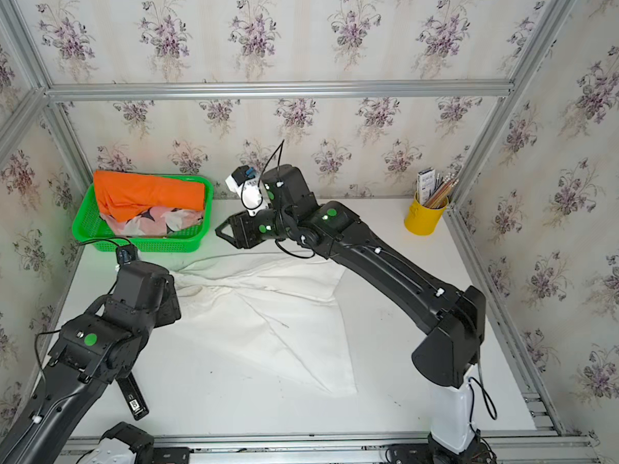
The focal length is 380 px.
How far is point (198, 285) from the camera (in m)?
0.933
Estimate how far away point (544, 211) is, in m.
0.916
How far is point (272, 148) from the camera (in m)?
1.139
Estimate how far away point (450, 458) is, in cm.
65.1
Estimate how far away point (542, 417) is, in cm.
83.9
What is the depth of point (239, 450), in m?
0.777
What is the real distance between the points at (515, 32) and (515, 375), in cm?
80.7
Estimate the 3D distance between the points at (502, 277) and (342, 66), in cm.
73.1
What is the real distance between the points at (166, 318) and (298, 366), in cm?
37.2
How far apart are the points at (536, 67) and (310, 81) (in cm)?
54.5
